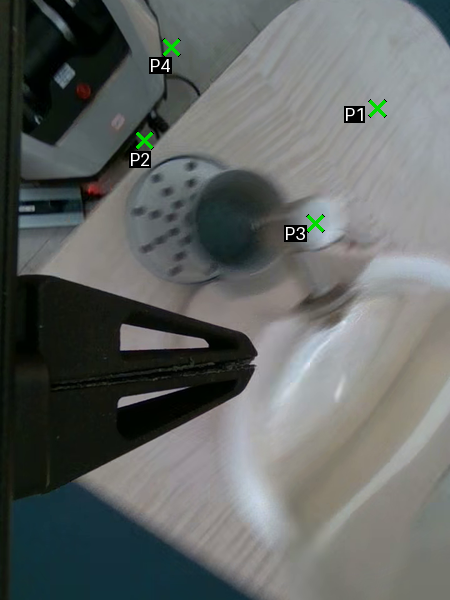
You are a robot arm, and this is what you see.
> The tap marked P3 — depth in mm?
190 mm
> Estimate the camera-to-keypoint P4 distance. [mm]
1112 mm
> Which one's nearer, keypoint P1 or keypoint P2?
keypoint P1
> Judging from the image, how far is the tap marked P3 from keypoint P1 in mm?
361 mm
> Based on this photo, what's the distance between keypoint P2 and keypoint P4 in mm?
326 mm
